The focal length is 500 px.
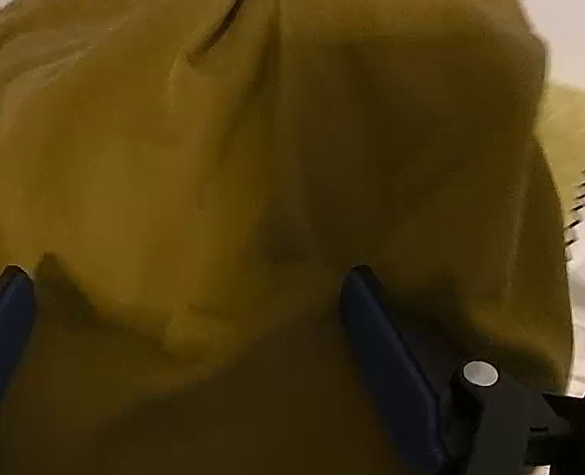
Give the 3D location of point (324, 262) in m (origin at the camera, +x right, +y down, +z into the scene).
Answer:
(0.007, 0.006, 0.112)

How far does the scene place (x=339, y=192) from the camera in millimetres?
111

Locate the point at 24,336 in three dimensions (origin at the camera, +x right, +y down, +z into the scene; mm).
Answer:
(-54, 23, 93)

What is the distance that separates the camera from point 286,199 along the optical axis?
11.0 centimetres

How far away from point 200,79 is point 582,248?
0.196 m

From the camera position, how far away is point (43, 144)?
4.34 inches

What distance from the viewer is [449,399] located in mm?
77

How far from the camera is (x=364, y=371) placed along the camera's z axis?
0.098 metres

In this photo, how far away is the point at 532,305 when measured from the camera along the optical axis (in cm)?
9.4

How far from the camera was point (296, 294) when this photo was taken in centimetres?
11.0

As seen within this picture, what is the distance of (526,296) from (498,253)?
0.011 meters

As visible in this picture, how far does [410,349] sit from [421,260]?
0.024 meters

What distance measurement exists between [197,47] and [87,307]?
0.218ft

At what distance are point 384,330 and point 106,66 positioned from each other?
3.50 inches

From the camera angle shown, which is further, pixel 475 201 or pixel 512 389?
pixel 475 201

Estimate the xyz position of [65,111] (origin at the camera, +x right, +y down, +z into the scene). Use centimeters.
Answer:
(-5.5, -3.0, 11.1)

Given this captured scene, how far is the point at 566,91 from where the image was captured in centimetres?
18.5

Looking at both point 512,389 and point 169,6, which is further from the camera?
point 169,6

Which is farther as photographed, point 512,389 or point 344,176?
point 344,176

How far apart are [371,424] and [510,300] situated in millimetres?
36

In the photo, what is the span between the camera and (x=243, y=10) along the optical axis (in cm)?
11.3
